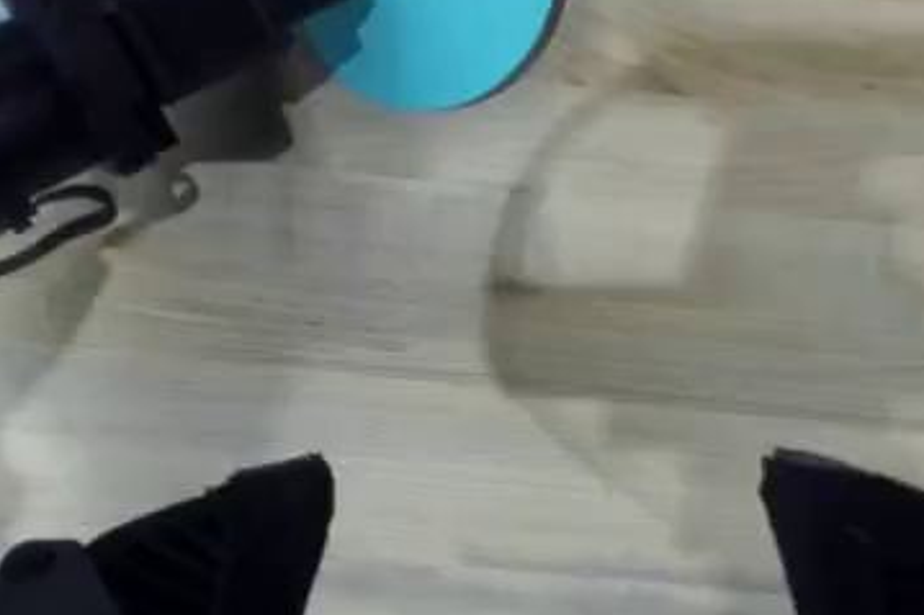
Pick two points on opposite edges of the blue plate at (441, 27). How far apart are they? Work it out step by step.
Actual span ≈ 7.7 cm
Edges: (361, 38), (546, 38)
Span in the image = 546 − 361 = 185 px
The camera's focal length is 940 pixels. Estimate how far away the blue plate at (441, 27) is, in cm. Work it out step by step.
Distance = focal length × actual span / span in the image = 940 × 7.7 / 185 = 39.1 cm
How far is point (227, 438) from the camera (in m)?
0.451
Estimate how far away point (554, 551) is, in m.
0.456
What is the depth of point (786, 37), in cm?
39.4
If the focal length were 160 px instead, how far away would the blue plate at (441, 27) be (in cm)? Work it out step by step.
Distance = focal length × actual span / span in the image = 160 × 7.7 / 185 = 6.7 cm
